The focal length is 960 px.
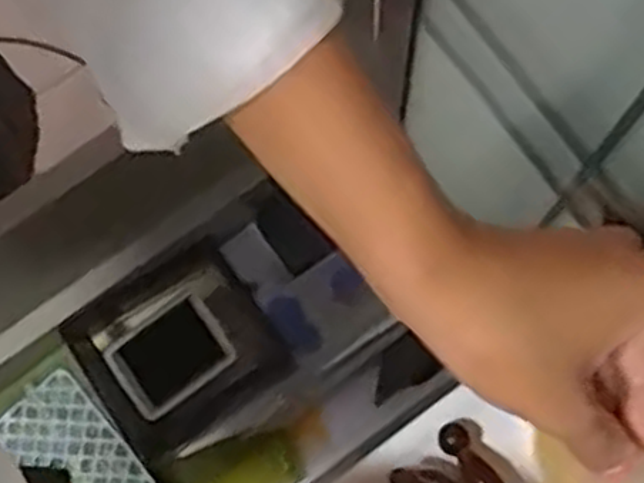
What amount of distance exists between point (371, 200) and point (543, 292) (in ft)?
0.208

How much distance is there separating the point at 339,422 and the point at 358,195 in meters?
0.348

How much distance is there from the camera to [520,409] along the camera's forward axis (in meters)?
0.314

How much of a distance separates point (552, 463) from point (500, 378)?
0.082m

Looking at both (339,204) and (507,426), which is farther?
(507,426)

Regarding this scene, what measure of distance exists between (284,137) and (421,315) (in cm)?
7.2

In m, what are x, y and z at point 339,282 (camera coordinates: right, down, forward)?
(0.012, 0.027, 0.615)

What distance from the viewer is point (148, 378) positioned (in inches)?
23.17

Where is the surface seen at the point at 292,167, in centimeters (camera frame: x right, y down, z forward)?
(-0.9, -2.4, 31.4)

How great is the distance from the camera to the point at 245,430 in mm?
610

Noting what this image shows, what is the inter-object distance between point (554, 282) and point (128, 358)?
351 mm

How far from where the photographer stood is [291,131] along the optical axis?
1.001ft

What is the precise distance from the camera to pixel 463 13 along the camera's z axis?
2.197 ft

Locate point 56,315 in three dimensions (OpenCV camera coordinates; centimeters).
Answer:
(-16.2, 4.6, 58.7)

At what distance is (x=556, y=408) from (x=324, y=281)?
31.5 cm

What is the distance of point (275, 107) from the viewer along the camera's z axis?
0.304 meters

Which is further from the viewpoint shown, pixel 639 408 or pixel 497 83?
pixel 497 83

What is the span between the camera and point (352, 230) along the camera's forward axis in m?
0.307

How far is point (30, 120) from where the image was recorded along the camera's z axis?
1070 millimetres

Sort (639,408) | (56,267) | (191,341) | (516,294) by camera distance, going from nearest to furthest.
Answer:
(516,294), (639,408), (191,341), (56,267)

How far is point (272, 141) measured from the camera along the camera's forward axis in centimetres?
31.3

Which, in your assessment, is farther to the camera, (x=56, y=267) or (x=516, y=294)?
(x=56, y=267)

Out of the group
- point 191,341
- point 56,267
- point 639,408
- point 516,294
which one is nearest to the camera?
point 516,294
